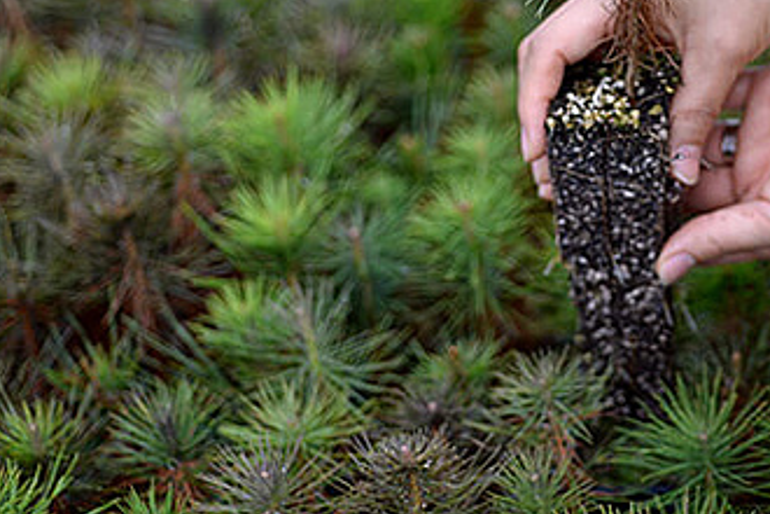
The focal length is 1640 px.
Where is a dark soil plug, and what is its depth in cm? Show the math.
Location: (619, 223)
Edges: (605, 68), (628, 414)
Apparent span = sqrt((628 - 605)^2 + (414 - 68)^2) = 347 px
True span: about 13.6 cm
Distance = focal length * true span / apparent span = 1640 * 13.6 / 347 = 64.3 cm
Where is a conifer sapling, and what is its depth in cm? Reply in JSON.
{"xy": [624, 101], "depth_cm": 63.4}
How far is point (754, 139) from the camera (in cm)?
70.3
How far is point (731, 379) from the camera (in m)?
0.670
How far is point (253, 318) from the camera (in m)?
0.691
